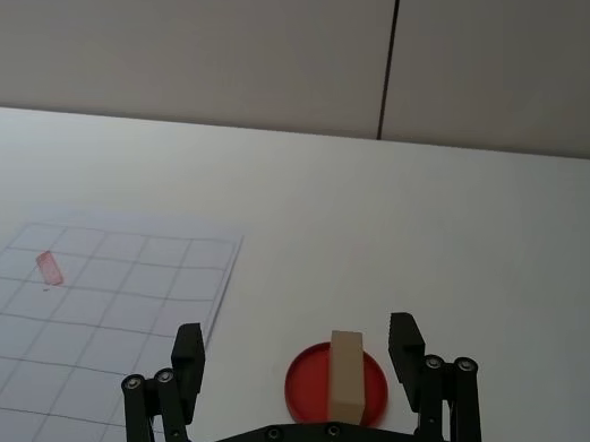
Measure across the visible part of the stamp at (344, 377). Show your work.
Real size ≈ 1.9 cm
Opposite edges: (328, 377), (364, 377)
Size in pixels = 364 − 328 = 36 px
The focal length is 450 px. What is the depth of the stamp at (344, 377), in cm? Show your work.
Distance = focal length × real size ÷ size in pixels = 450 × 1.9 ÷ 36 = 23.8 cm
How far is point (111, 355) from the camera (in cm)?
30.5
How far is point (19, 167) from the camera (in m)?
0.47
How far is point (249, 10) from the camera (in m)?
0.45
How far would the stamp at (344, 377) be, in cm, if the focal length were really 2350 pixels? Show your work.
Distance = focal length × real size ÷ size in pixels = 2350 × 1.9 ÷ 36 = 124.0 cm
